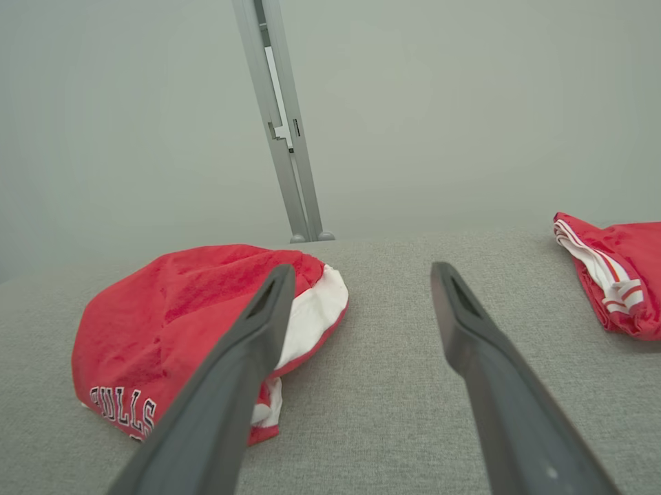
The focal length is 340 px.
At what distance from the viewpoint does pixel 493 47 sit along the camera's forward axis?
1.947ft

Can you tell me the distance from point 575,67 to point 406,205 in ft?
1.32

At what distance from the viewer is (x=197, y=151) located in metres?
0.77

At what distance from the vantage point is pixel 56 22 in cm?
68.2

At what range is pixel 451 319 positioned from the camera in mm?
86

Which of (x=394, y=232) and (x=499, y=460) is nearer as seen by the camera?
(x=499, y=460)

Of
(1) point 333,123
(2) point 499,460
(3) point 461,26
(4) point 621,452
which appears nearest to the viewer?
(2) point 499,460

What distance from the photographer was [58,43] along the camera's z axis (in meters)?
0.70

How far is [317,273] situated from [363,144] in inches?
18.46

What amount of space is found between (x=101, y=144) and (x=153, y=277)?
0.69 m

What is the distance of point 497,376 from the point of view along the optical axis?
0.07 metres

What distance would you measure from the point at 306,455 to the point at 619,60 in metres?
0.80

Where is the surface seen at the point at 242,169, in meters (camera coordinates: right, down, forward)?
(-0.196, -0.175, 0.780)

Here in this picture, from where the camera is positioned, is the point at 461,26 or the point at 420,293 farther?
the point at 461,26

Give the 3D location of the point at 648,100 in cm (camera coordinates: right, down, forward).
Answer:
(60.0, -28.0, 59.0)

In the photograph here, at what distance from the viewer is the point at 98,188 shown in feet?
2.79

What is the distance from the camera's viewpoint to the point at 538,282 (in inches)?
12.45

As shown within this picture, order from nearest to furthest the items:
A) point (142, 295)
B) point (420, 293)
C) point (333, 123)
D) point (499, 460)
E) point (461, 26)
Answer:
point (499, 460) < point (142, 295) < point (420, 293) < point (461, 26) < point (333, 123)

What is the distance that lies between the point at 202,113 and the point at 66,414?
62.0cm

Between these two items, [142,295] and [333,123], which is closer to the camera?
[142,295]

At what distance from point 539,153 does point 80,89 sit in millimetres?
973

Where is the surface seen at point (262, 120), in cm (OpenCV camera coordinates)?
(-14.0, -26.5, 72.3)

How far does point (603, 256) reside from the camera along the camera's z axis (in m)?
0.30
